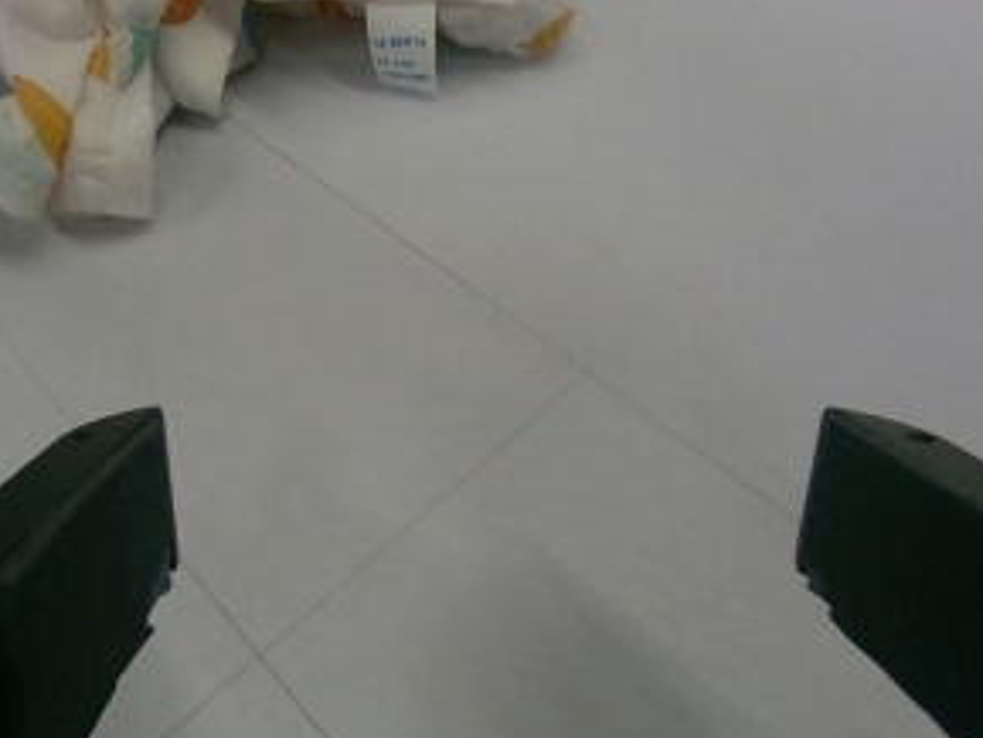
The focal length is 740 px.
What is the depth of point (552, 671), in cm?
13.2
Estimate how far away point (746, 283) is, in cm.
18.3
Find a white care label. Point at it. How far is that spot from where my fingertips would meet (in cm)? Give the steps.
Where the fingertips would meet: pixel (475, 457), depth ≈ 11.2 cm
White care label: pixel (399, 42), depth ≈ 22.0 cm
Forward = object depth - fingertip depth = 22.0 - 11.2 = 10.8 cm
Right of the fingertips ≈ -1.4 cm
Down from the fingertips ≈ -11.6 cm
Straight-line distance = √(forward² + right² + down²) = √(10.8² + (-1.4)² + (-11.6)²) = 15.9 cm
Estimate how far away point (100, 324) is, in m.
0.18
